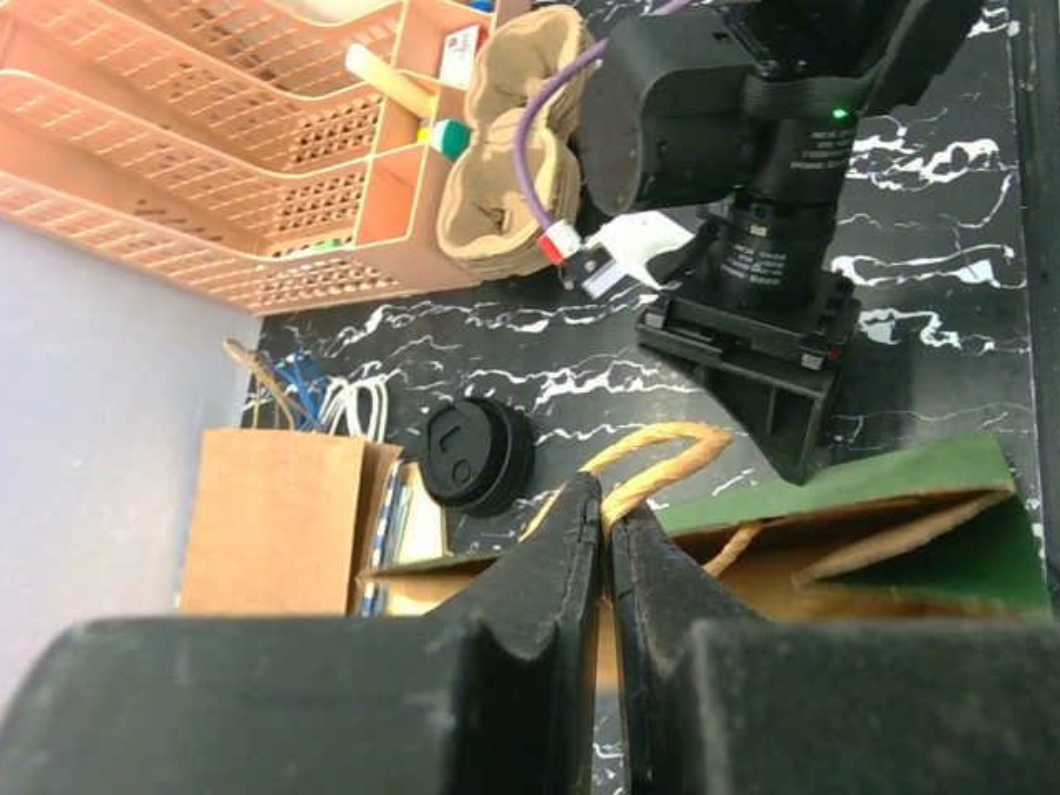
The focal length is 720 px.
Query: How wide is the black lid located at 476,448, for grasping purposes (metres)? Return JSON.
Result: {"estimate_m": 0.085}
